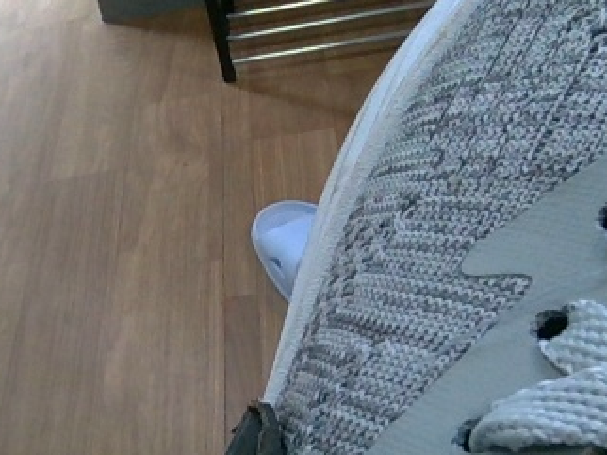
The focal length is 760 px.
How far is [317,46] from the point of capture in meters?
0.990

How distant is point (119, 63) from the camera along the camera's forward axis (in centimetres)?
109.0

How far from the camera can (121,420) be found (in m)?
0.671

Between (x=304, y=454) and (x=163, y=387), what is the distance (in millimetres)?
632

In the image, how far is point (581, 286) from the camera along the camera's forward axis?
3.06 inches

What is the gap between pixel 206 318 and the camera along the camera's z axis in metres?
0.738

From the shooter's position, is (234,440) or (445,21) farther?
(445,21)

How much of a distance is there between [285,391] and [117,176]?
84.8cm

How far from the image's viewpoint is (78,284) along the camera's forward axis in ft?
2.607

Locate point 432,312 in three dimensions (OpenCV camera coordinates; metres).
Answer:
(0.014, 0.009, 0.084)

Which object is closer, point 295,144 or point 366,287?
point 366,287

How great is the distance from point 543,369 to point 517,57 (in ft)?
0.153

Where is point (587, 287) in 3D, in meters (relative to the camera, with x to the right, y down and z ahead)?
(0.028, 0.006, 0.077)

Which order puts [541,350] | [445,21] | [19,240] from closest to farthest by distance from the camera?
[541,350]
[445,21]
[19,240]

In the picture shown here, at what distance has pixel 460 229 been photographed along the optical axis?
9.0 centimetres

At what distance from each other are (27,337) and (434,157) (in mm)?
729

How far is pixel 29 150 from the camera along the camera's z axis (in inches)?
38.40

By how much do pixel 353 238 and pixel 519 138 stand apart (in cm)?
2.4

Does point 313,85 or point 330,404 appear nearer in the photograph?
point 330,404

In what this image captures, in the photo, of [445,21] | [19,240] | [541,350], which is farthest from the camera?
[19,240]

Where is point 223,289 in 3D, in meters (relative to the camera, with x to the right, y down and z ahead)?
(-0.082, 0.063, 0.760)

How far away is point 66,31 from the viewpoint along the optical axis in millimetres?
1187
